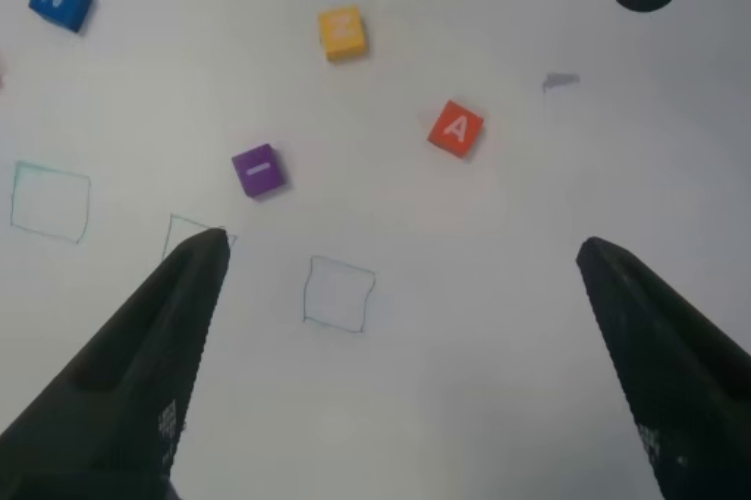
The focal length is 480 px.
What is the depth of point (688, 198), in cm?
36.4
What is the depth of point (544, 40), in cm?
36.1
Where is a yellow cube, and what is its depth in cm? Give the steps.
Pixel: (338, 21)
Opposite edges: (322, 38), (362, 28)
Apparent size = sqrt((362 - 322)**2 + (38 - 28)**2) = 41 px
True size ~ 3.0 cm
Depth = focal length * true size / apparent size = 480 * 3.0 / 41 = 35.1 cm
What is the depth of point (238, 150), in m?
0.360
